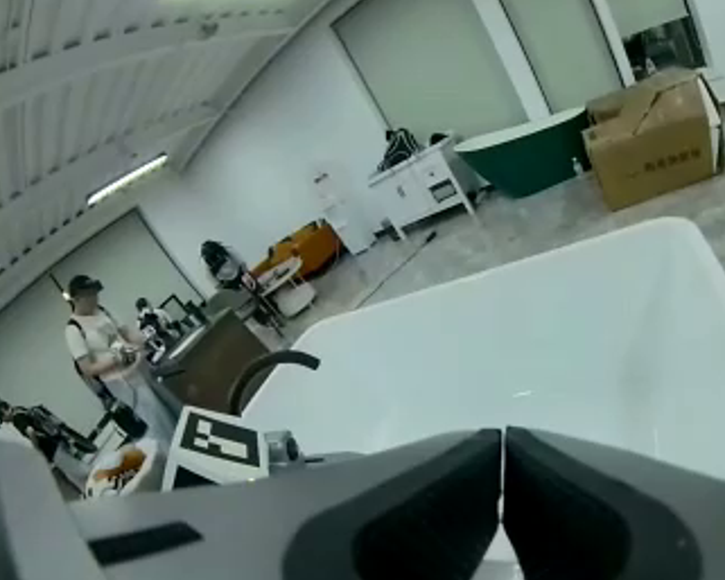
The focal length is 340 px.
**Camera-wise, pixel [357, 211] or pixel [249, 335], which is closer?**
pixel [249, 335]

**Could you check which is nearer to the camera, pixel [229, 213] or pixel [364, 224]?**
pixel [364, 224]

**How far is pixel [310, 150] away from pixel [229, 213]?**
about 2.34 m

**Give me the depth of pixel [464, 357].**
about 1.13 m

